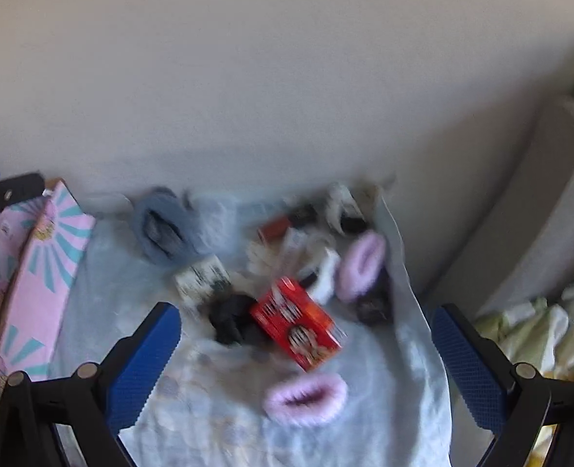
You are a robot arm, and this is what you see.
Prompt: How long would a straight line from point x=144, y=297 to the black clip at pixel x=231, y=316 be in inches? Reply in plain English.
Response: The 3D distance between point x=144, y=297 and the black clip at pixel x=231, y=316 comes to 5.8 inches.

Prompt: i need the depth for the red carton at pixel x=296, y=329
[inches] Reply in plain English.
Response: The image puts the red carton at pixel x=296, y=329 at a depth of 10.5 inches.

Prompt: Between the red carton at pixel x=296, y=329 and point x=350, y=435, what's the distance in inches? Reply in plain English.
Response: The 3D distance between the red carton at pixel x=296, y=329 and point x=350, y=435 comes to 4.9 inches.

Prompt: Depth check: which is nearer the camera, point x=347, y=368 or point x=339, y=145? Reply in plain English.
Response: Looking at point x=347, y=368 and point x=339, y=145, the camera sits closer to point x=347, y=368.

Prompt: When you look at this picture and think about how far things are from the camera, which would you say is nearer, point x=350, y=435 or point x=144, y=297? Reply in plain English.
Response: In this photo, of point x=350, y=435 and point x=144, y=297, the one closer to the camera is point x=350, y=435.

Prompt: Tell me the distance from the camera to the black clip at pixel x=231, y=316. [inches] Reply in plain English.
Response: In camera coordinates, the black clip at pixel x=231, y=316 has a depth of 11.3 inches.

